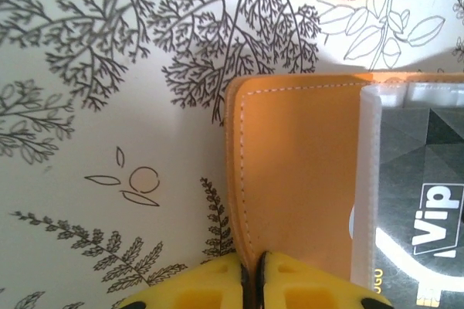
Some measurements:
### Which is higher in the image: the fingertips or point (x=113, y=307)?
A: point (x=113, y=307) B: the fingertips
B

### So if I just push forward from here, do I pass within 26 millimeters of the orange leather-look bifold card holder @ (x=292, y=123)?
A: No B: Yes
A

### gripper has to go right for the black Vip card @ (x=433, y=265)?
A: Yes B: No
A

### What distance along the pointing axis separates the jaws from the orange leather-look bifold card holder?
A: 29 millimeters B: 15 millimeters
B

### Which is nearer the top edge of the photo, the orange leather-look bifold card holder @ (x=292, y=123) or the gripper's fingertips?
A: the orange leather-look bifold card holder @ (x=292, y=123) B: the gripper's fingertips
A

